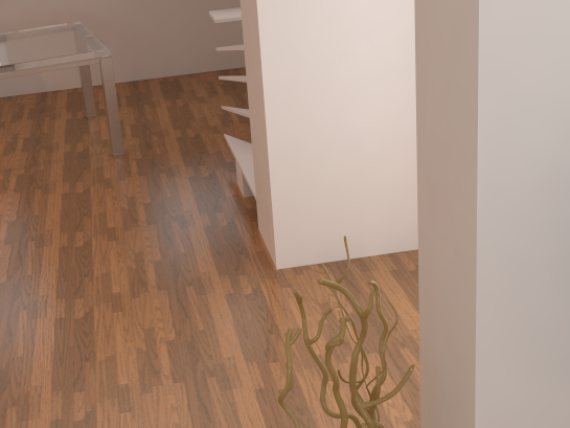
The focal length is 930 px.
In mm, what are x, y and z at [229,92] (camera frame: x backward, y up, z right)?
(-7531, 991, -452)

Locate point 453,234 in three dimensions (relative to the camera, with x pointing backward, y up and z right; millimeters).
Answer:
(-2019, -43, 356)

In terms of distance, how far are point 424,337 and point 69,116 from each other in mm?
5402

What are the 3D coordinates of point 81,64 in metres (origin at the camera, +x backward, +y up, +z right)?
(-5.99, 0.99, -1.34)

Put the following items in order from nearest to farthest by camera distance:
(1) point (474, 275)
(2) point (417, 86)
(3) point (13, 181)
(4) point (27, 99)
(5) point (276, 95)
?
(1) point (474, 275) < (2) point (417, 86) < (5) point (276, 95) < (3) point (13, 181) < (4) point (27, 99)

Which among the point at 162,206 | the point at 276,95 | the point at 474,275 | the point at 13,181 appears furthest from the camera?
the point at 13,181

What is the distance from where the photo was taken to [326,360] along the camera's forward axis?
205 cm

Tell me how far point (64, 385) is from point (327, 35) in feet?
6.29

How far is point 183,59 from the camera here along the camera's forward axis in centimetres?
810

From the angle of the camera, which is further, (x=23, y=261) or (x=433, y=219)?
(x=23, y=261)

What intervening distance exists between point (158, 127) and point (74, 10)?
166 cm

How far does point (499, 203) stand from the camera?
1869 millimetres

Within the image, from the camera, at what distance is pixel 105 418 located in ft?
11.7

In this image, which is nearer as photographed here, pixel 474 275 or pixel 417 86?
pixel 474 275

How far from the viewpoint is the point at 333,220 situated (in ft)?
15.0

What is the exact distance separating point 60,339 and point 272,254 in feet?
3.81

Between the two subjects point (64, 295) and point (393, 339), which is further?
point (64, 295)

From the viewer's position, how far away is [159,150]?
20.8 feet

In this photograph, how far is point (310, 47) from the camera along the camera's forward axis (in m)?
4.21

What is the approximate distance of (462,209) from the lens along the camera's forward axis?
1.94 m

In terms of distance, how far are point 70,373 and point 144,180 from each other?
217 cm

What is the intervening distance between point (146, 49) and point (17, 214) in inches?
116

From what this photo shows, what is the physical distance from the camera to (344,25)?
13.8ft
